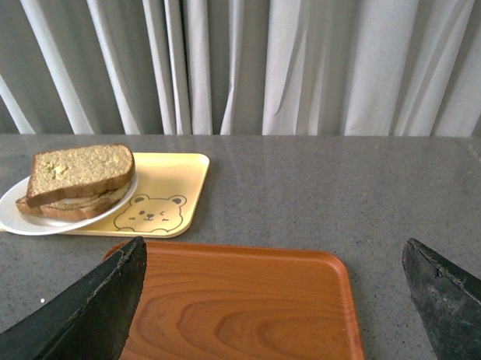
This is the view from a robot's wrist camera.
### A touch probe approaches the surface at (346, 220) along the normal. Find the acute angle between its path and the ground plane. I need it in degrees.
90°

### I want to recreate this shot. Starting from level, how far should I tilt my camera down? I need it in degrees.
34°

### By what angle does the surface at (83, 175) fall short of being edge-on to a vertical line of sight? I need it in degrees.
79°

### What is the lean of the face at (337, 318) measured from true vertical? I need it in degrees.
88°

